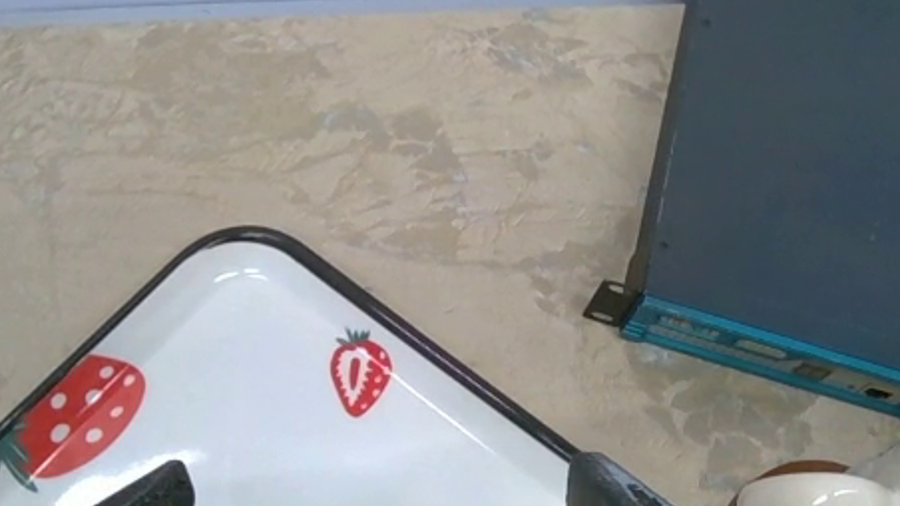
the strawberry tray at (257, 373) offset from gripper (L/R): 7.7 centimetres to the left
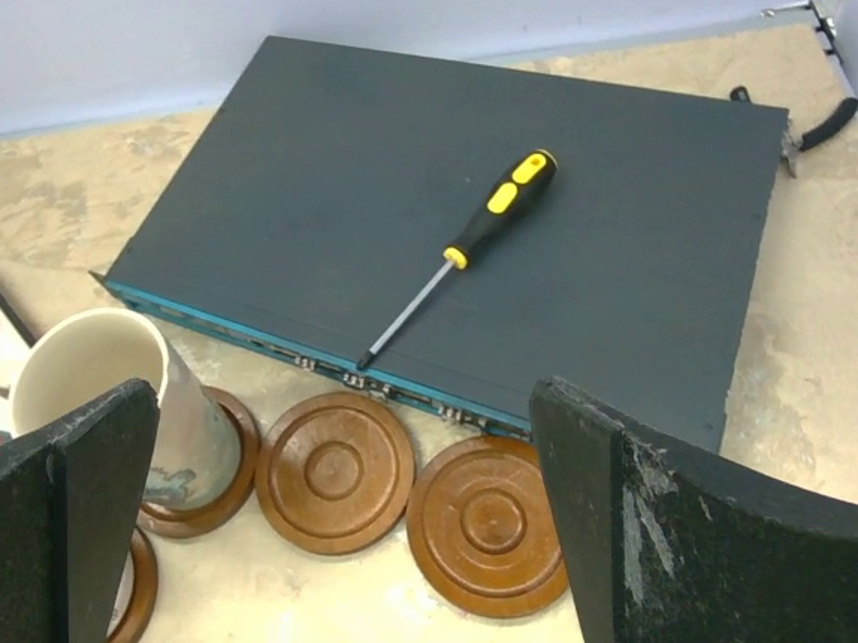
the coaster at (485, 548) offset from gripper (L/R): 8.4 centimetres to the right
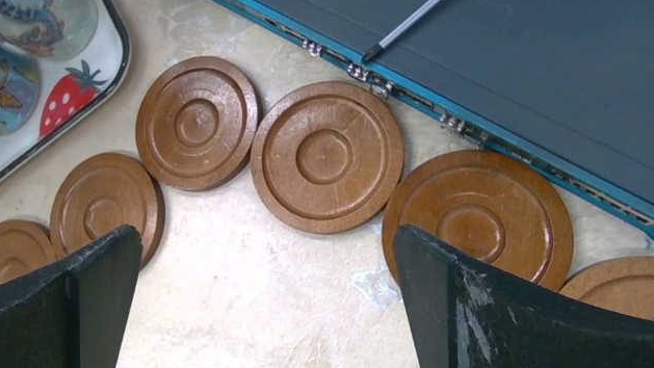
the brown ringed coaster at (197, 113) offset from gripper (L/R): 5.8 centimetres to the left
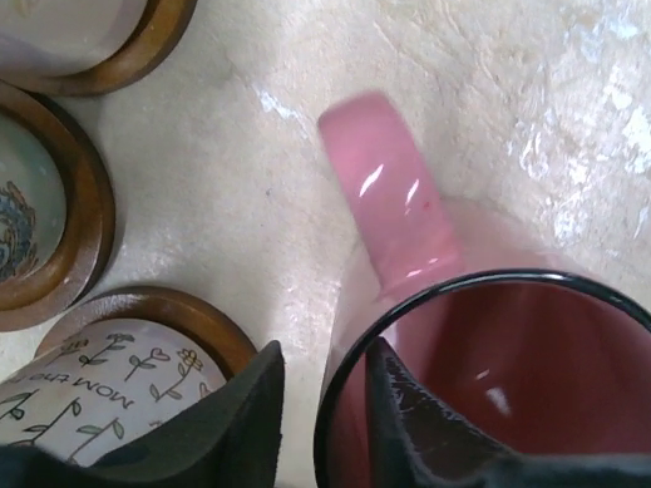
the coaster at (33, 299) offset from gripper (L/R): 13.1 centimetres to the left
